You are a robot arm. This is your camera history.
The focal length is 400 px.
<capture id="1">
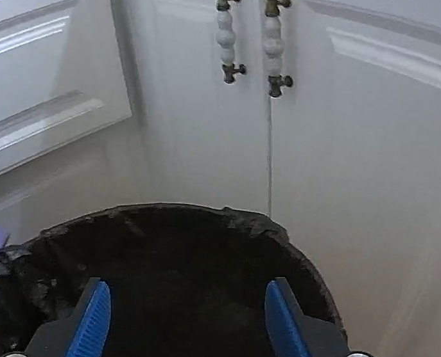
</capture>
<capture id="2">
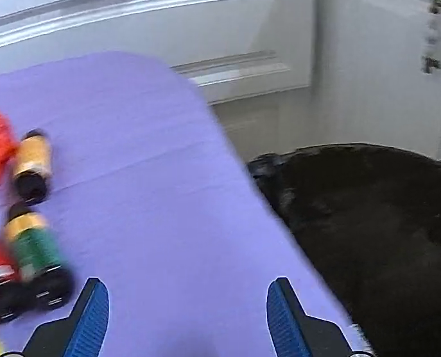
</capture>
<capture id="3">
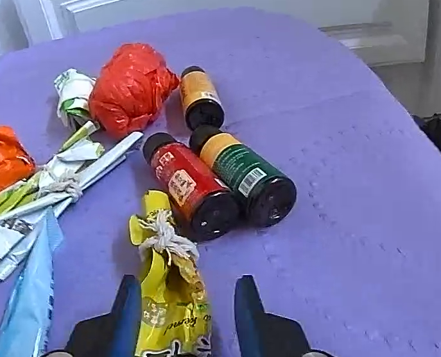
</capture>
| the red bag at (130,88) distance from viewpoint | 228 millimeters |
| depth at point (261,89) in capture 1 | 474 millimeters |
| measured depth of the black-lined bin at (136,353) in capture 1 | 339 millimeters |
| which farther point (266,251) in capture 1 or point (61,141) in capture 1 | point (61,141) in capture 1 |
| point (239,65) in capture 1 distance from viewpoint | 476 millimeters |
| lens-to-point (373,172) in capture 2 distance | 395 millimeters |
